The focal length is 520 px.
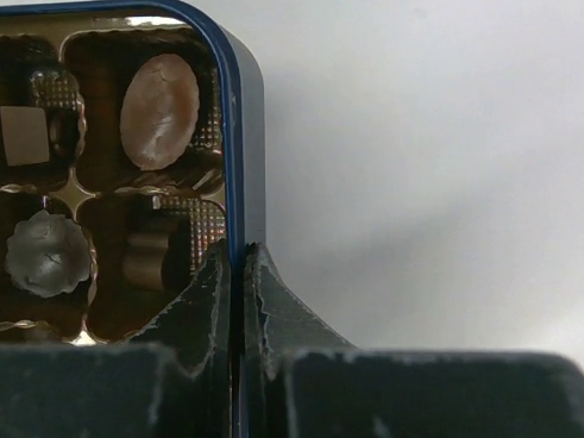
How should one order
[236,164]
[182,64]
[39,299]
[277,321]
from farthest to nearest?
1. [39,299]
2. [182,64]
3. [236,164]
4. [277,321]

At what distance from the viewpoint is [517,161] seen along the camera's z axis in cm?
25.6

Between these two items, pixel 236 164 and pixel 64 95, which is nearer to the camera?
pixel 236 164

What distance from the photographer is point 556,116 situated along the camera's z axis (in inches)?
10.09

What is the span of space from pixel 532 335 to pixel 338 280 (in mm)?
100

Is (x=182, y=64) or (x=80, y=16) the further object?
(x=182, y=64)

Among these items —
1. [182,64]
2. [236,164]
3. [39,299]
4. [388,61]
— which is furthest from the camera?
[388,61]

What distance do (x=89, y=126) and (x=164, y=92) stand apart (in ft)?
0.089

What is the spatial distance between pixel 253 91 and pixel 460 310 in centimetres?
16.2

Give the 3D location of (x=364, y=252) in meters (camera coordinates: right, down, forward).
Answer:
(0.034, 0.016, 0.250)

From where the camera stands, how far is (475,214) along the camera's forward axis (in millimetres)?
256

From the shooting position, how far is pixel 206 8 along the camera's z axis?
0.229m

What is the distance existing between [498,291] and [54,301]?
7.97 inches

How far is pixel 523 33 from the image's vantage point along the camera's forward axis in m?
0.250

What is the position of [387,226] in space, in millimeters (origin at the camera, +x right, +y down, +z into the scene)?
(44, 3, 250)

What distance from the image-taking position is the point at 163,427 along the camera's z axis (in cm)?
3.7

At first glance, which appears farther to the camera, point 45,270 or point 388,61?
point 388,61

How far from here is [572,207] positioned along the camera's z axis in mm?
262

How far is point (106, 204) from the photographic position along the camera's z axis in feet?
0.532

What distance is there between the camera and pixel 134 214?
175 mm

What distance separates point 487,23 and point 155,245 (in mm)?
187

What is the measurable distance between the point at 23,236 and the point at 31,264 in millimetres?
11

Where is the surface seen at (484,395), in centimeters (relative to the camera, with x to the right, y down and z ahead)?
(1.2, 1.1, 3.4)
